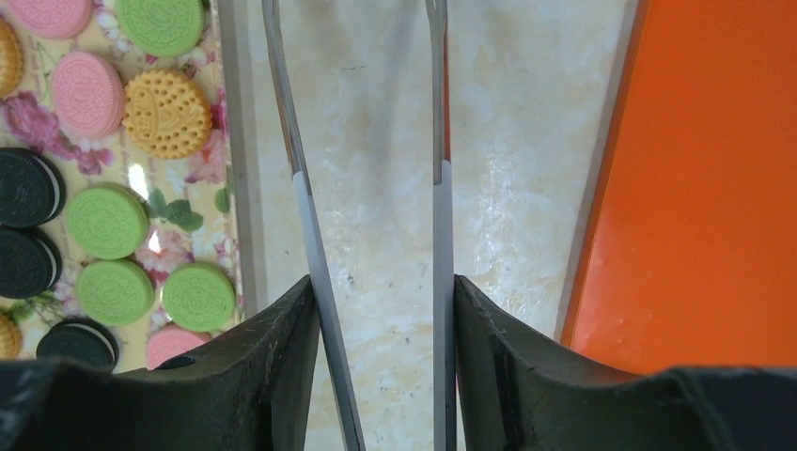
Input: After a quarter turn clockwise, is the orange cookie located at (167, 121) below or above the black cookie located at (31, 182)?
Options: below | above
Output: below
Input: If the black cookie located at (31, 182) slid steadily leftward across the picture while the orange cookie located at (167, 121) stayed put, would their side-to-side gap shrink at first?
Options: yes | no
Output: no
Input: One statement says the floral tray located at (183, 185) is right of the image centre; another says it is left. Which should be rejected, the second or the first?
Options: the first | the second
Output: the first
